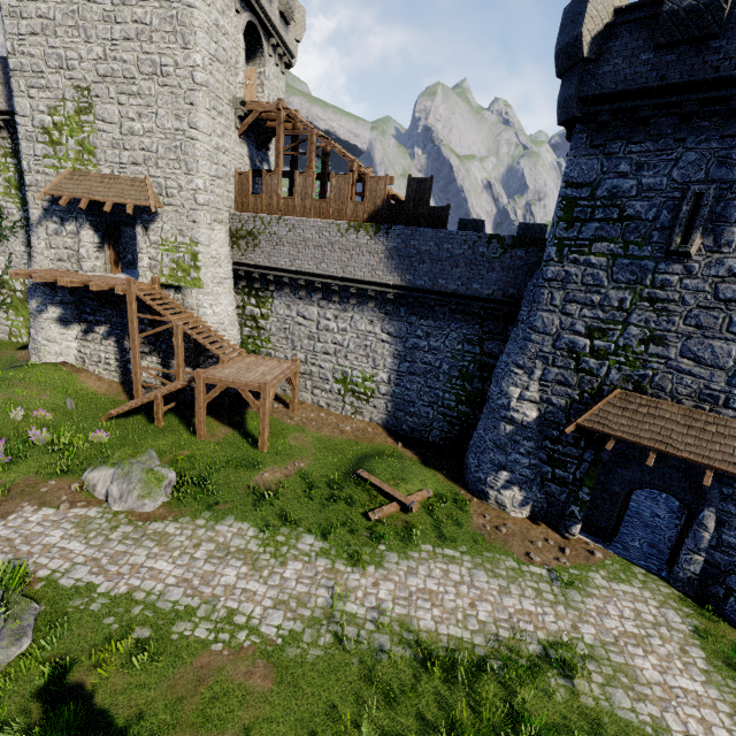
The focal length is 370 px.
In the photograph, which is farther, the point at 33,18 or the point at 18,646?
the point at 33,18

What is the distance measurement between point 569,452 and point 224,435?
1457cm

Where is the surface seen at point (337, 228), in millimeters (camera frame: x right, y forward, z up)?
(-1463, 17672, 6710)

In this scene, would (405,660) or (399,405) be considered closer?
(405,660)

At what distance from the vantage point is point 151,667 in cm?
800

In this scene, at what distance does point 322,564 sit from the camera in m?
11.2

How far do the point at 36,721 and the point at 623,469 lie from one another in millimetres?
16573

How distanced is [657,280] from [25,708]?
18.3 metres

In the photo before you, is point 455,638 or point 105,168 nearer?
point 455,638

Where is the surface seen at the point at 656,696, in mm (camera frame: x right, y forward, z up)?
(6740, 8609, -7681)

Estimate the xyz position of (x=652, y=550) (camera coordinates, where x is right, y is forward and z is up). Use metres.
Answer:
(10.39, 13.44, -6.66)

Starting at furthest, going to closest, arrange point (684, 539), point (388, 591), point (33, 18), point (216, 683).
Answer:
1. point (33, 18)
2. point (684, 539)
3. point (388, 591)
4. point (216, 683)

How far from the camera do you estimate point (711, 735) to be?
26.2ft

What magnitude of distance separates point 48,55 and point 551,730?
29.9 metres

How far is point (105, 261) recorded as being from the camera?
785 inches

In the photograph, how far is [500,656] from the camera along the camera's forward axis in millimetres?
9102

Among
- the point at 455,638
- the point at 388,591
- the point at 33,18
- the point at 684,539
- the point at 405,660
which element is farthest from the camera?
the point at 33,18

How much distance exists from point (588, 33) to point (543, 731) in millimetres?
17433

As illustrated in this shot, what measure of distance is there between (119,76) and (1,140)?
11.0m

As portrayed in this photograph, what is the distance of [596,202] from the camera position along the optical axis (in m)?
11.8

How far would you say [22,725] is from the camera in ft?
22.5

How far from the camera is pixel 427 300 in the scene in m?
17.2

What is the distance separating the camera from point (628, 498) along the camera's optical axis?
13289mm
